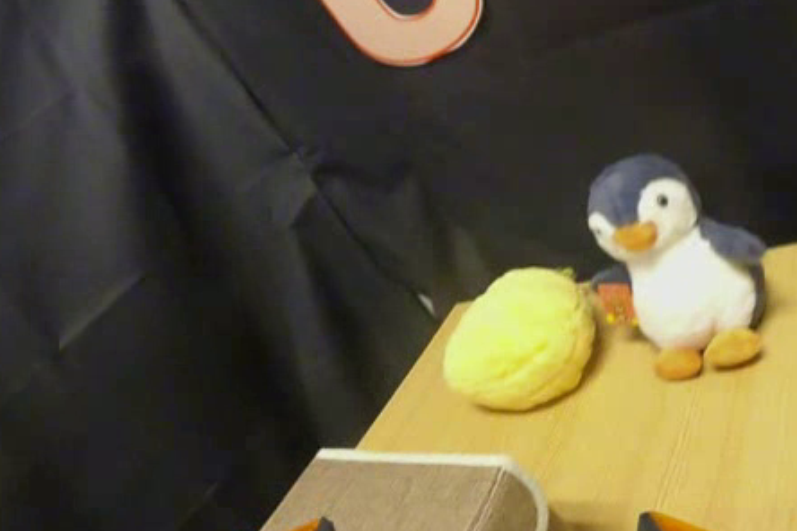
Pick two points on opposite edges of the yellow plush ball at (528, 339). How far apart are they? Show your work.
Actual size ~ 15.5 cm
Opposite edges: (447, 339), (596, 339)
Size in the image = 596 - 447 = 149 px
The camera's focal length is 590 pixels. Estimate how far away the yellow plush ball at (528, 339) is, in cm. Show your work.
Depth = focal length * actual size / size in the image = 590 * 15.5 / 149 = 61.4 cm
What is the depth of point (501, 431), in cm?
61.8
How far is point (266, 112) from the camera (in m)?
1.044
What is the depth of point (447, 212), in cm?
102.4
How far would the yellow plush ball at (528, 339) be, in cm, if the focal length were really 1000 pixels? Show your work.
Depth = focal length * actual size / size in the image = 1000 * 15.5 / 149 = 104.0 cm
